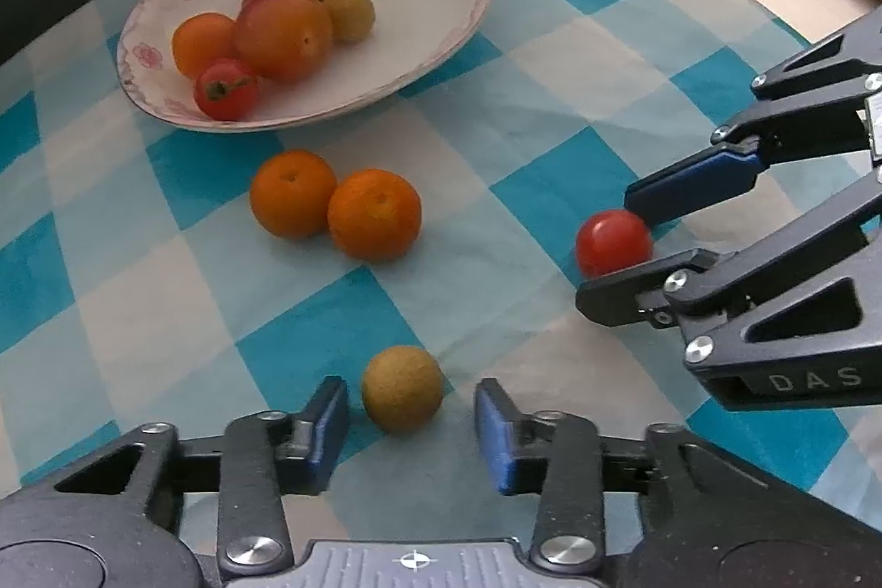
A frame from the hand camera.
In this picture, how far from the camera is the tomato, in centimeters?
16.9
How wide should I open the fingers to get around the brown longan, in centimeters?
2.4
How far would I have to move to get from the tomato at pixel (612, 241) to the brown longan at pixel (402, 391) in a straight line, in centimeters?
8.5
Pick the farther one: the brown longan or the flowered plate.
flowered plate
